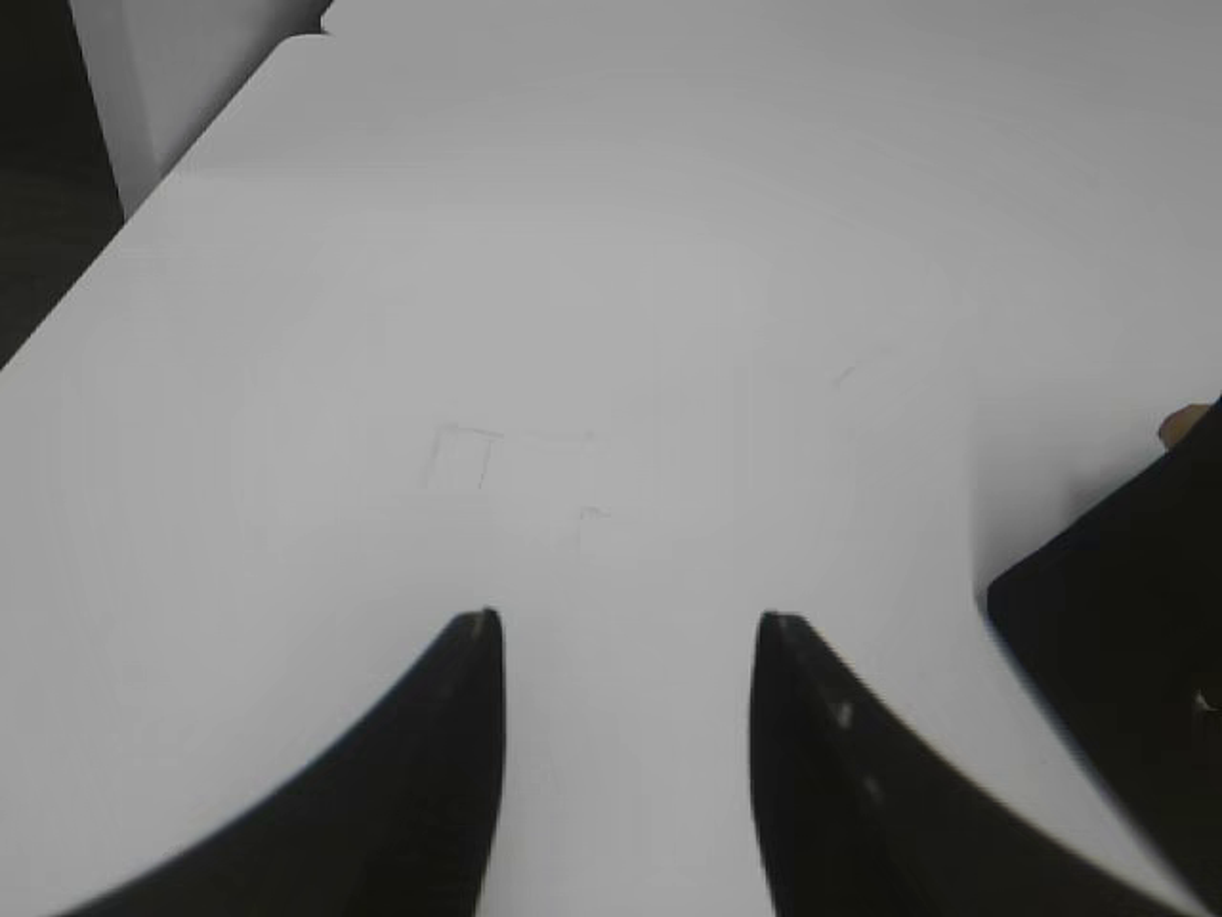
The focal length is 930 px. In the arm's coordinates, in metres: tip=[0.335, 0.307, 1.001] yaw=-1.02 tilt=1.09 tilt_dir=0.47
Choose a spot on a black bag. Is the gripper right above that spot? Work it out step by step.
Black bag: at (1129, 612)
Going straight down, the gripper lands: below the image
Gap right in the image: about 0.199 m
Gap up in the image: about 0.118 m
Image right, in the arm's axes = (cos(yaw), sin(yaw)) = (cos(-1.02), sin(-1.02)) = (0.523, -0.852)
Image up, in the arm's axes = (-sin(yaw), cos(yaw)) = (0.852, 0.523)
Move = gap right * image right + gap up * image up = 0.199 * (0.523, -0.852) + 0.118 * (0.852, 0.523) = (0.205, -0.108) m
Goal = tip + move = (0.335, 0.307) + (0.205, -0.108) = (0.540, 0.199) m
Distance to move = sqrt(0.205^2 + (-0.108)^2) = 0.232 m
Lined up (within 0.02 m)? 0.232 >= 0.02, so no
